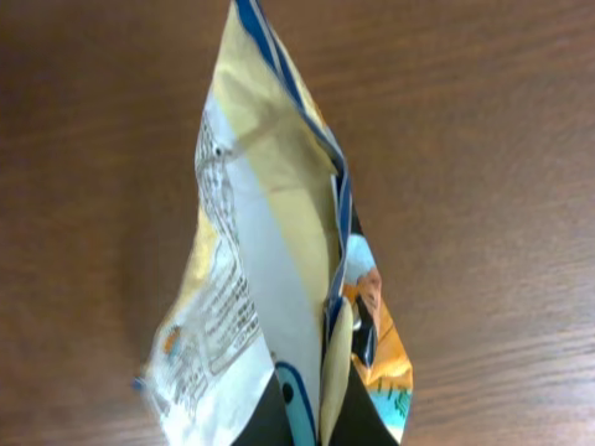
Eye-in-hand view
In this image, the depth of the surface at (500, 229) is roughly 7.7in.
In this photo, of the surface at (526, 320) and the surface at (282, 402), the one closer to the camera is the surface at (282, 402).
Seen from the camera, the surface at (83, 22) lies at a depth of 8.4in.
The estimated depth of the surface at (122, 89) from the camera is 8.5in.
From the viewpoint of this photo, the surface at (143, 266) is 9.0in away.
